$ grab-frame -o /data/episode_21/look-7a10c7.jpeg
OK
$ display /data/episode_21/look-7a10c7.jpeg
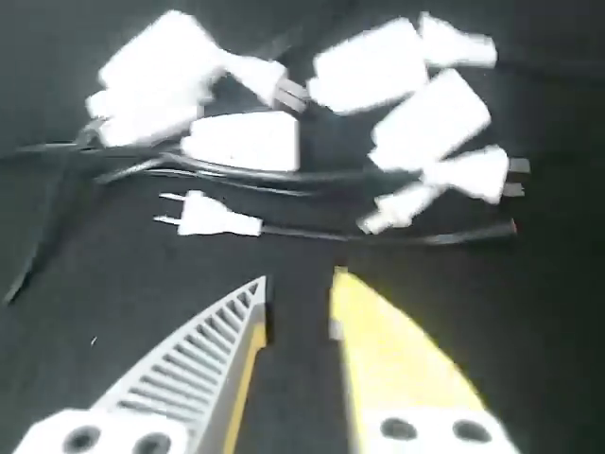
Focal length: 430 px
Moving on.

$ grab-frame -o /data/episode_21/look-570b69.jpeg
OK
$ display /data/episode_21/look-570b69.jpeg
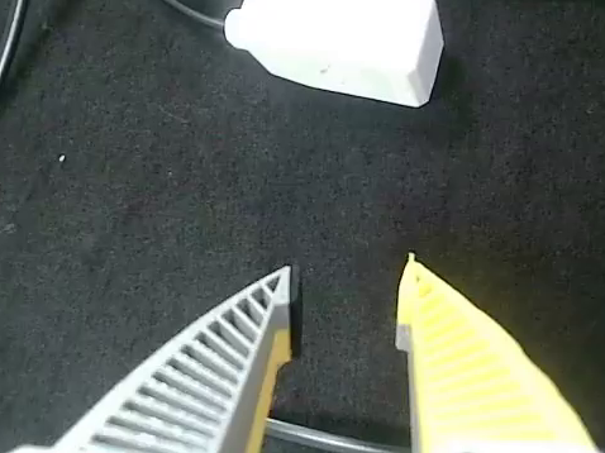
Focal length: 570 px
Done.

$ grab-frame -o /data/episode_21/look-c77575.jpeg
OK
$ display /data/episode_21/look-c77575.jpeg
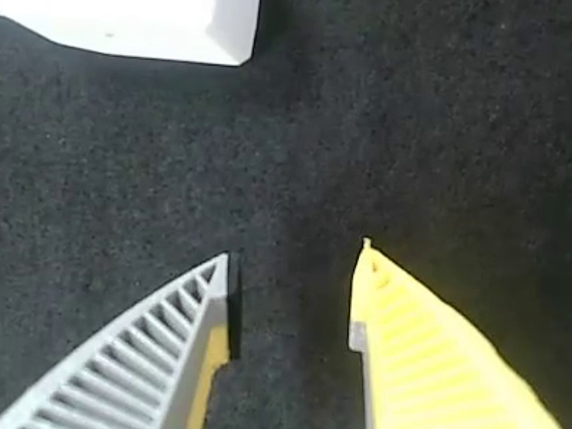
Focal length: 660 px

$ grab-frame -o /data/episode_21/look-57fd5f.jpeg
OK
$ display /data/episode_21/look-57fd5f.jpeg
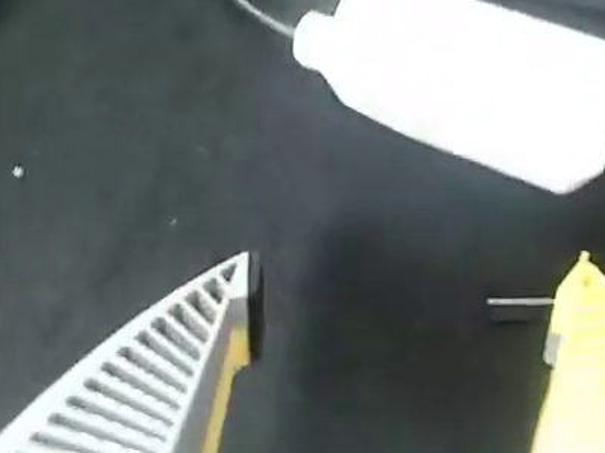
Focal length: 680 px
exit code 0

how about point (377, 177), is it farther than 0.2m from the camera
no
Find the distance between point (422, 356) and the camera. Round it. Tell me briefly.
Around 0.16m.
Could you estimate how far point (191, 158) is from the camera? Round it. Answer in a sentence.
Point (191, 158) sits about 0.17m away.
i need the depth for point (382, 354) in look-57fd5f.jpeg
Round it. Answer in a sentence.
That's 0.16m.
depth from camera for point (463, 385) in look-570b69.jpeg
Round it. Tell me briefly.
Close to 0.11m.
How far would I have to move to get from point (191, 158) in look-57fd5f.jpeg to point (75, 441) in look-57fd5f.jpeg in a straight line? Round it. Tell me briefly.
Somewhere around 0.09m.
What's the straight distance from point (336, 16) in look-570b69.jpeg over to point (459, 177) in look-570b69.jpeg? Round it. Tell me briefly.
Best guess: 0.07m.
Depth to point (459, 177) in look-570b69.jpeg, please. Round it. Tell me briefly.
Somewhere near 0.19m.
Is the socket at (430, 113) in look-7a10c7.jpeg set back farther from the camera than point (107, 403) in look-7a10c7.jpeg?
yes
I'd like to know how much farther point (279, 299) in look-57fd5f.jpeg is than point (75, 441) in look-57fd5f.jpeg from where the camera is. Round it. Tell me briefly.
0.08m.
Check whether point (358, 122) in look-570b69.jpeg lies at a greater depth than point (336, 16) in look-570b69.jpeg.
yes
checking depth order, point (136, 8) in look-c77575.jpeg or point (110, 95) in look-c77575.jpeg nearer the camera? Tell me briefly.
point (136, 8) in look-c77575.jpeg
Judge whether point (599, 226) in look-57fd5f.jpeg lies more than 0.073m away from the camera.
yes
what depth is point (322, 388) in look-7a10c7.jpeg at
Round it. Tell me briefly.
Approximately 0.25m.
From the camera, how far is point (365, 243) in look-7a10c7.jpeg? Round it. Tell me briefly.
0.25m.
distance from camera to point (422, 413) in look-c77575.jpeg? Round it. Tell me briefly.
About 0.09m from the camera.
